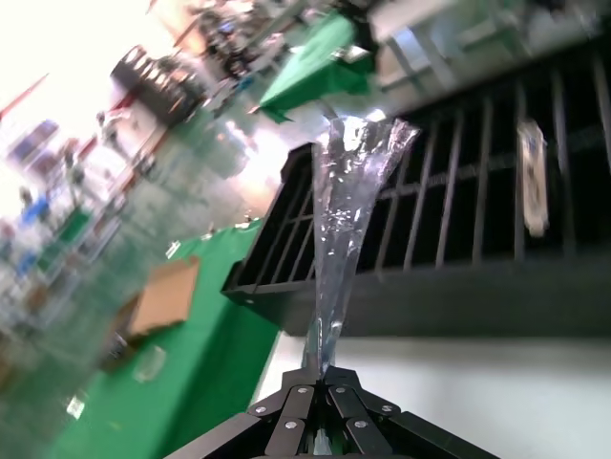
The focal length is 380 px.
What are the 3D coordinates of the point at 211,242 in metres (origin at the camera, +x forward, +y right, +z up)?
(1.246, -0.304, -0.049)

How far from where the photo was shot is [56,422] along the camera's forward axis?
3180mm

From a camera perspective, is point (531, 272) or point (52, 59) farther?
point (52, 59)

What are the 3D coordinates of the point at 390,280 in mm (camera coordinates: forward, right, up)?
(392, 92, -55)

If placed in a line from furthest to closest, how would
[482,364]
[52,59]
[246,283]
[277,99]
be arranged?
[52,59]
[277,99]
[246,283]
[482,364]

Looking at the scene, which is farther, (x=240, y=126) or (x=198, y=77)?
(x=198, y=77)

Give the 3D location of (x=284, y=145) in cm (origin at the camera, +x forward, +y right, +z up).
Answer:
(346.3, -16.6, 75.4)

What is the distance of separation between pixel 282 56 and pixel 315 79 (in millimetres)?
4657

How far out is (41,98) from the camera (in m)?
6.401

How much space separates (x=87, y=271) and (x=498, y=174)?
6.756 metres

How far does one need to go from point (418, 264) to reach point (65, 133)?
7745 mm

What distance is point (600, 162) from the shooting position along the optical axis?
0.385 metres

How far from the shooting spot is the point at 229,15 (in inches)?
212.85

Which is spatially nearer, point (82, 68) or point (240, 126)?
point (240, 126)

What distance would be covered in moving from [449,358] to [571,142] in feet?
0.917

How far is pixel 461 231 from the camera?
1.436ft

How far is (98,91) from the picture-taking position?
7.010 m

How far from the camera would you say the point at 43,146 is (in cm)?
634.6

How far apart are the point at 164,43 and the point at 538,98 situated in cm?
792.0

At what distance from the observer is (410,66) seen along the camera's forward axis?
230.2cm

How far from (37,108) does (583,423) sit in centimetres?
803.0

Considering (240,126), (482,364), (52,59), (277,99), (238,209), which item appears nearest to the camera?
(482,364)

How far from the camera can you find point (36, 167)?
20.369 feet
